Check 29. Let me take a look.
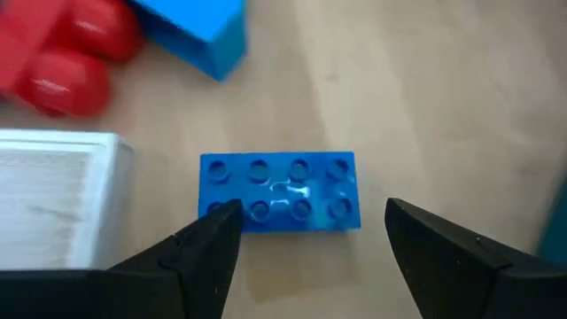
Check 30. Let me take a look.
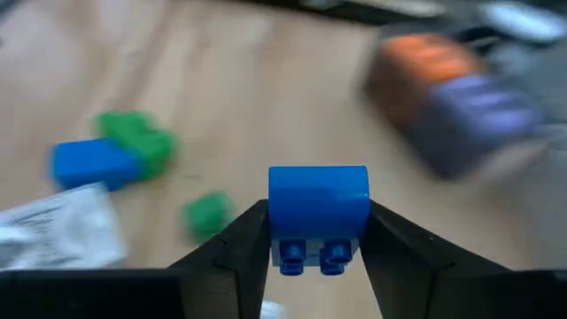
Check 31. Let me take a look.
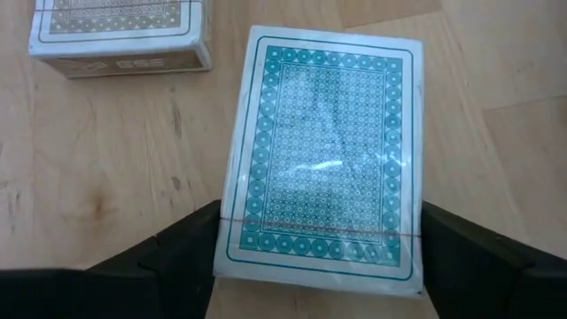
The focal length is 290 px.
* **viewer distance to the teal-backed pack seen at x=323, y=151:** 93 mm
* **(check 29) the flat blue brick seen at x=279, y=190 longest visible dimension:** 64 mm
